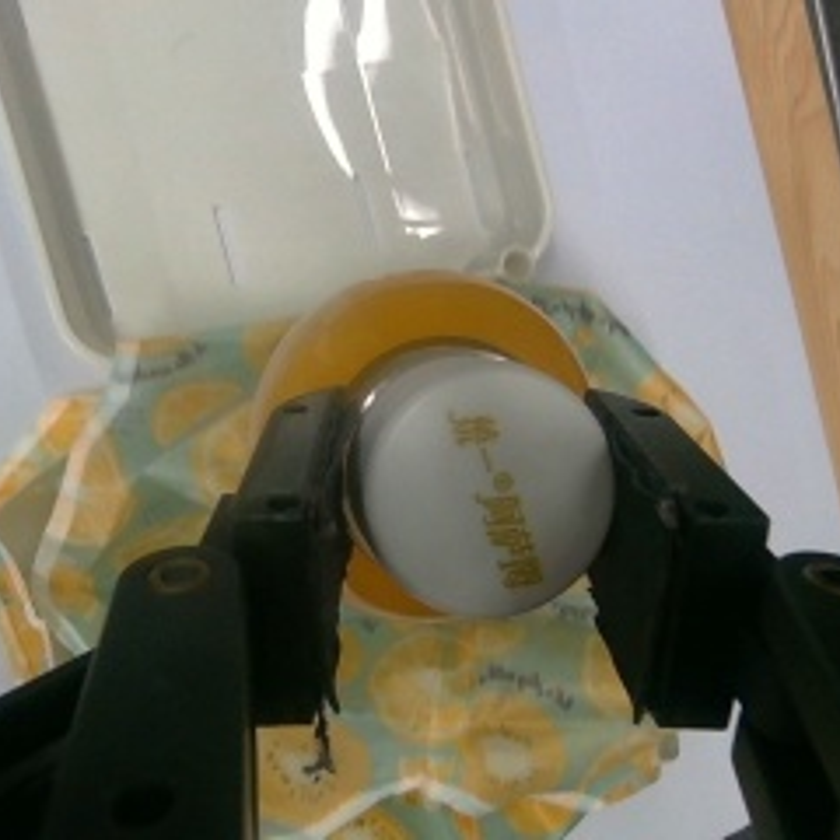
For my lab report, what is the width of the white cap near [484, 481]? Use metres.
0.031 metres.

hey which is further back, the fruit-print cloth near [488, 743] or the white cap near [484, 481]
The fruit-print cloth.

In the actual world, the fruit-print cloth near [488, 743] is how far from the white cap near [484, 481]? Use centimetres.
22.8 centimetres.

